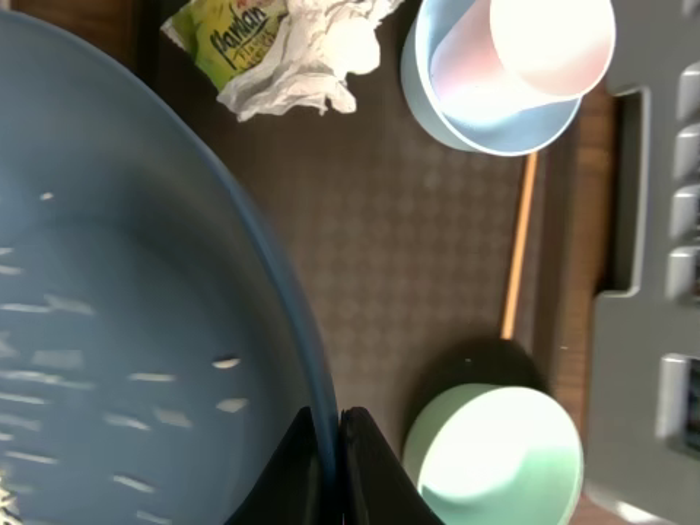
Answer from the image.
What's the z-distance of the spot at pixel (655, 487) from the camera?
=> Maybe 32.4 centimeters.
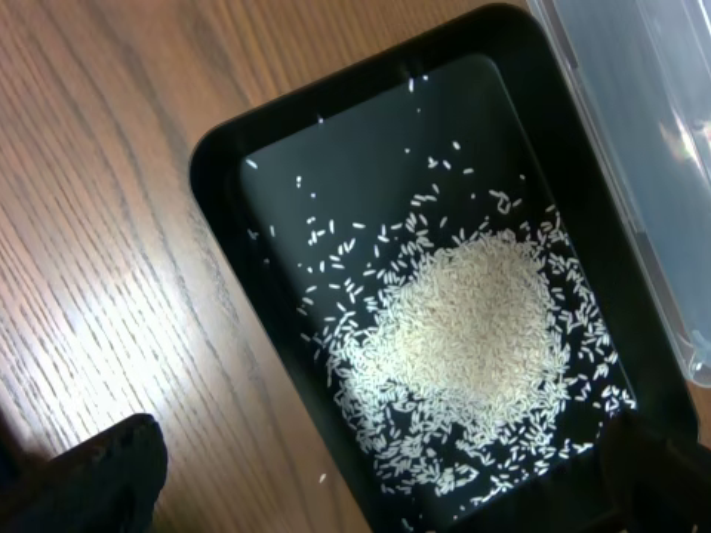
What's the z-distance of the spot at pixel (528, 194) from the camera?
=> Maybe 27.2 centimeters.
